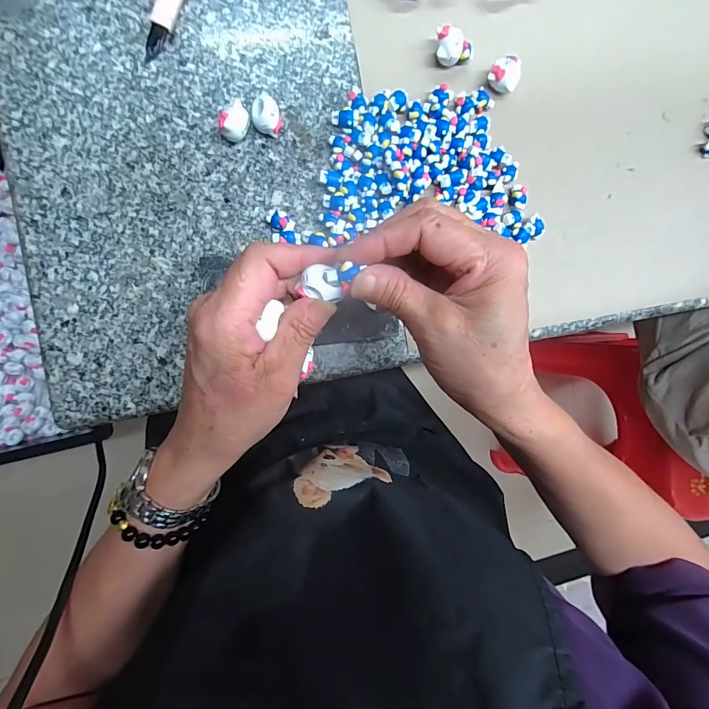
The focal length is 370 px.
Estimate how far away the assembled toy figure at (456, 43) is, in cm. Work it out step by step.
Edge pixels: (450, 24), (450, 67)
Real span ~ 3.7 cm
Span in pixels = 67 - 24 = 43 px
Distance = focal length * real span / span in pixels = 370 * 3.7 / 43 = 31.8 cm
